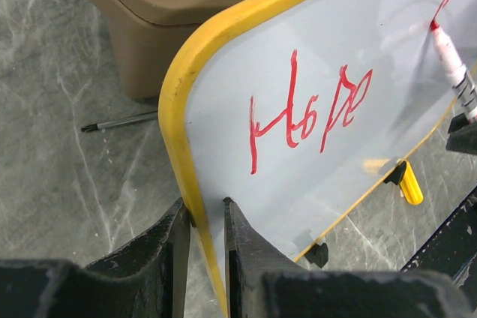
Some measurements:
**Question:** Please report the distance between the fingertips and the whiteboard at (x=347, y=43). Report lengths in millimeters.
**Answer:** 91 millimeters

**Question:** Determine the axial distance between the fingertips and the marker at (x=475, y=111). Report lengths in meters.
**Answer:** 0.072 meters

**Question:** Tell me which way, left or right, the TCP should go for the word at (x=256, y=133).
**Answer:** right

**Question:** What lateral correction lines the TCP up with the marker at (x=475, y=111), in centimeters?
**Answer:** right 16.1 centimeters

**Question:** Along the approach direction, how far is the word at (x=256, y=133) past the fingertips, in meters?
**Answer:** 0.009 meters

